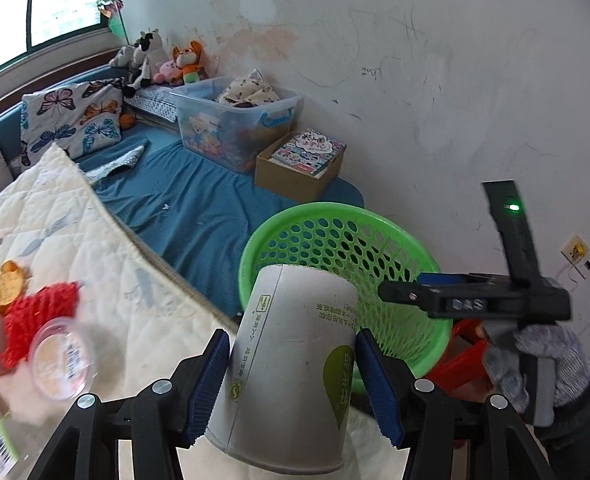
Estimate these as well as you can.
foreground pick, the white paper cup located at (291, 363) vs the green basket located at (291, 222) - The white paper cup.
range to the surface at (63, 272) - 0.21m.
range to the surface at (249, 418) - 0.08m.
depth of the surface at (251, 134) - 0.81m.
